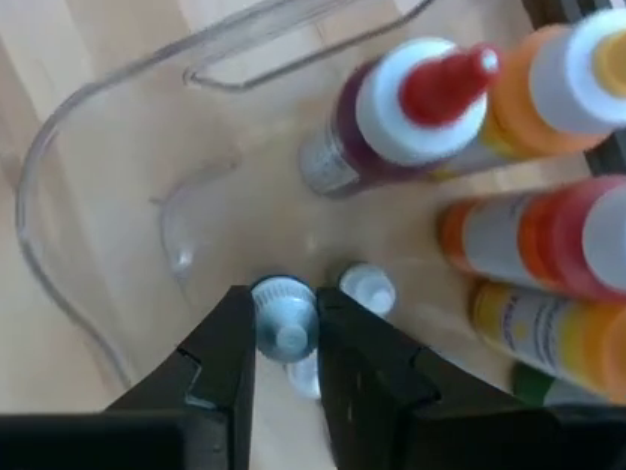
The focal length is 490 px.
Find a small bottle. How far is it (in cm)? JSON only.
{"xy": [611, 239], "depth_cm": 12.1}
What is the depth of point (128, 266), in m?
0.21
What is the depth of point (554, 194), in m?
0.15
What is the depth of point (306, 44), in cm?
21.2
